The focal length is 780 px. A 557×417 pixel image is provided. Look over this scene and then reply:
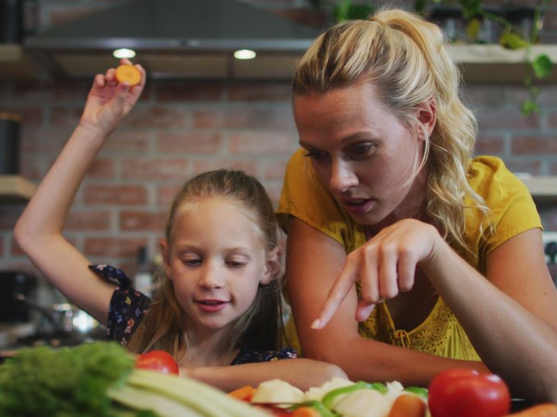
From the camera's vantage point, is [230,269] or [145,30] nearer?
[230,269]

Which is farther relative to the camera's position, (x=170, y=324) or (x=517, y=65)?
(x=517, y=65)

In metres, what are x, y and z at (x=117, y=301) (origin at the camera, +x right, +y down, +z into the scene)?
(-0.29, 0.16, 1.38)

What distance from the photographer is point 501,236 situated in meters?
1.21

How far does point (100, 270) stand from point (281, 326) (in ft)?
1.12

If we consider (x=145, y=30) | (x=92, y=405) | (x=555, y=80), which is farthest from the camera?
(x=555, y=80)

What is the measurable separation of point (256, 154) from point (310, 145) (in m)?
1.61

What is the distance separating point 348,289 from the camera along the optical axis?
2.59 feet

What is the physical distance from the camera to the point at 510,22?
268cm

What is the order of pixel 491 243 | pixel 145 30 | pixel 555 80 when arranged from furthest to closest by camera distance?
1. pixel 555 80
2. pixel 145 30
3. pixel 491 243

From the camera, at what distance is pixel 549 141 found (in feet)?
9.16

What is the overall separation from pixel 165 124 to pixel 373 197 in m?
1.70

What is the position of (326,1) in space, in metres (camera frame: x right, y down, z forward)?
(0.17, -0.73, 2.75)

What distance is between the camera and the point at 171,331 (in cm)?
130

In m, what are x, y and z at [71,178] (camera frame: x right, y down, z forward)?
(-0.36, -0.05, 1.36)

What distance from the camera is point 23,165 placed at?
8.93 ft

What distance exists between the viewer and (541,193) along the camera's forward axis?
8.18 feet

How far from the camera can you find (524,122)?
9.18 ft

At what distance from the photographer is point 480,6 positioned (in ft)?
8.83

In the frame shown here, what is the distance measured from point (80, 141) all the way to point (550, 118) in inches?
76.9

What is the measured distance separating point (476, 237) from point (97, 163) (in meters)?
1.76

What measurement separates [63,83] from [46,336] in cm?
96

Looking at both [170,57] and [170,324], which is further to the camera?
[170,57]
